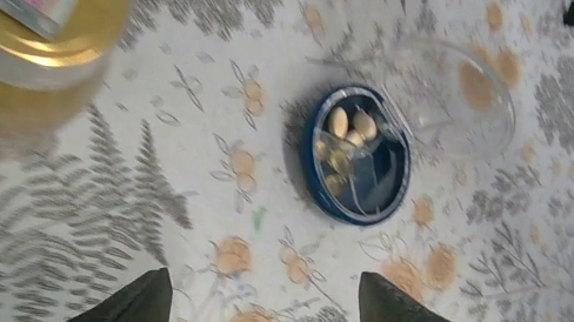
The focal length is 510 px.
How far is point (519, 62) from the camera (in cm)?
39.1
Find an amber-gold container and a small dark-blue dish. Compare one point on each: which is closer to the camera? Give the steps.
Amber-gold container: at (1, 84), depth ≈ 10.9 cm
Small dark-blue dish: at (361, 196), depth ≈ 27.0 cm
Depths: 10.9 < 27.0
Answer: amber-gold container
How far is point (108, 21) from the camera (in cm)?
11.1
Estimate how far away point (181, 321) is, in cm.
21.7
